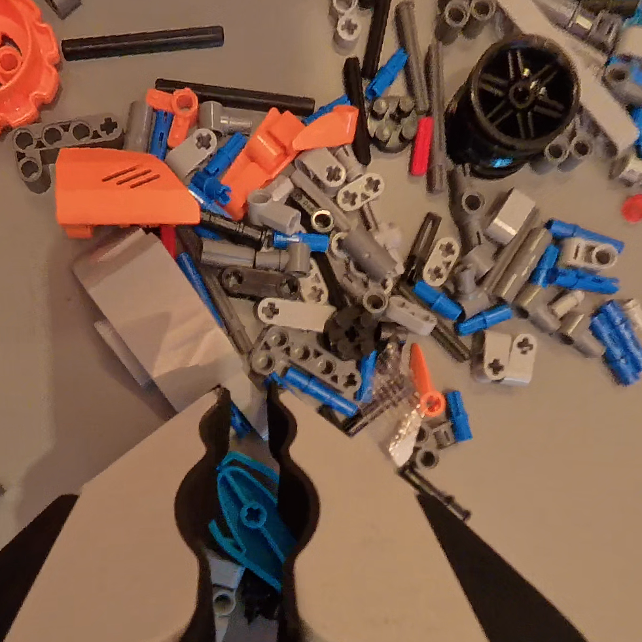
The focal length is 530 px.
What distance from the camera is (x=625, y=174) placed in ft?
0.618

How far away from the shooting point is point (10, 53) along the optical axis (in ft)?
0.513

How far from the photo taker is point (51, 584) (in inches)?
2.54

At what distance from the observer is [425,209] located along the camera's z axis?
0.181 m

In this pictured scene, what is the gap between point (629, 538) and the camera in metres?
0.171

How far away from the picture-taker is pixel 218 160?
0.165 meters

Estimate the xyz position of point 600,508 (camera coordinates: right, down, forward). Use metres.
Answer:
(0.087, 0.062, 0.171)

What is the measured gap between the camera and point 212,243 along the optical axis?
0.514 ft

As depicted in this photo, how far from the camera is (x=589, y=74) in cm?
19.0

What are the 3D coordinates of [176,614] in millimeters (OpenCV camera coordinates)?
(-20, 40, 63)

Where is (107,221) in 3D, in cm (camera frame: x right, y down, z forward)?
(-6.0, -2.5, 14.7)

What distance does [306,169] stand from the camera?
0.170 meters
